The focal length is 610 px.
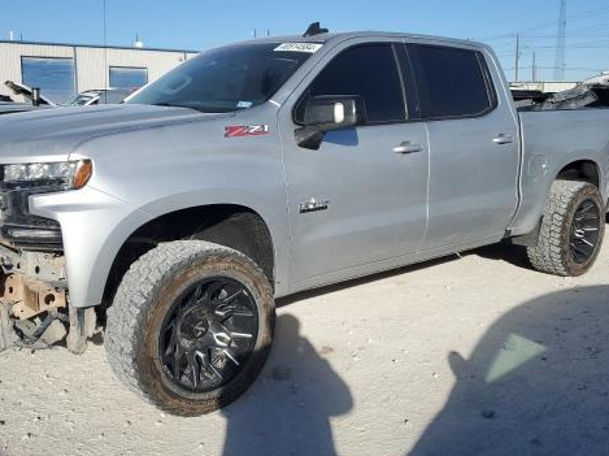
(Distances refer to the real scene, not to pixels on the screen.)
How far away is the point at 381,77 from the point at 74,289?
7.68 ft

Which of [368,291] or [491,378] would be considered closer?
[491,378]

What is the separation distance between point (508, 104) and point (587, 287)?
1.66 meters

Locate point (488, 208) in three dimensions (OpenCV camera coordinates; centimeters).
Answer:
(135, -14, 457)

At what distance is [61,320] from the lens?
2.99 meters

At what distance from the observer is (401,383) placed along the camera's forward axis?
11.3 ft

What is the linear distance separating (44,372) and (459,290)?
124 inches

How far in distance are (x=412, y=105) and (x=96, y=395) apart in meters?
2.63

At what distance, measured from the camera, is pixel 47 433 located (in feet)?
9.60

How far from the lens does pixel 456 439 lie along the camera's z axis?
2888 mm

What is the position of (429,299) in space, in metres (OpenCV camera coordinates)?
(0.95, 0.55, 4.77)

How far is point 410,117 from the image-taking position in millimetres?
4038

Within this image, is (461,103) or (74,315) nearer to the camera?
(74,315)

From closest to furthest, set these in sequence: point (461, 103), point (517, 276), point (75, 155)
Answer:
point (75, 155) < point (461, 103) < point (517, 276)

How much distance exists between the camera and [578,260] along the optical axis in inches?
213

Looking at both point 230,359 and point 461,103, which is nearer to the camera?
point 230,359

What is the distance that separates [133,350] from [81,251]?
508 millimetres

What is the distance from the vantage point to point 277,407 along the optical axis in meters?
3.19

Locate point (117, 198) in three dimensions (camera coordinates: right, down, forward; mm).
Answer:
(-840, -134, 2722)

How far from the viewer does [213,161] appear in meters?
3.05

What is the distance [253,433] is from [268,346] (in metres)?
0.50

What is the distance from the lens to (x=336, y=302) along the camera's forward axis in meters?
4.65

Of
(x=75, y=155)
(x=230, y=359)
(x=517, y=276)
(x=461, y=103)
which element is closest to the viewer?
(x=75, y=155)
